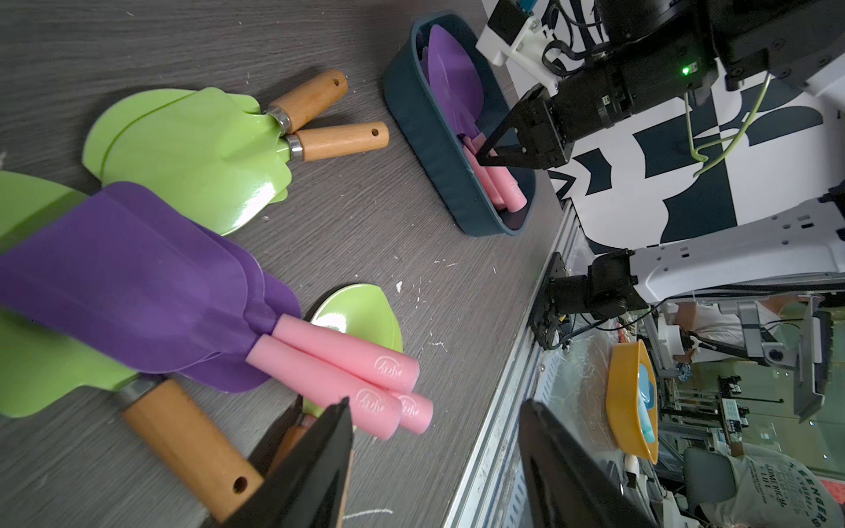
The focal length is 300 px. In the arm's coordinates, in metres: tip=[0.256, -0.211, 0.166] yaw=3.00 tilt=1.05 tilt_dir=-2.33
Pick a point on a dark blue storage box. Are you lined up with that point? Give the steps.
Dark blue storage box: at (433, 151)
Where the gripper would land if lowered straight down: (268, 389)
Offset right in the picture: about 0.120 m
Offset up in the picture: about 0.216 m
Picture right, in the arm's axes = (cos(yaw), sin(yaw)) = (cos(3.00), sin(3.00)) = (-0.990, 0.141)
Picture up, in the arm's axes = (-sin(yaw), cos(yaw)) = (-0.141, -0.990)
Move = offset right * picture right + offset up * picture up = 0.120 * (-0.990, 0.141) + 0.216 * (-0.141, -0.990) = (-0.149, -0.197) m
Goal = tip + move = (0.256, -0.211) + (-0.149, -0.197) = (0.107, -0.408) m
Length of the move = sqrt((-0.149)^2 + (-0.197)^2) = 0.247 m
Lined up (within 0.02 m)? 0.247 >= 0.02, so no
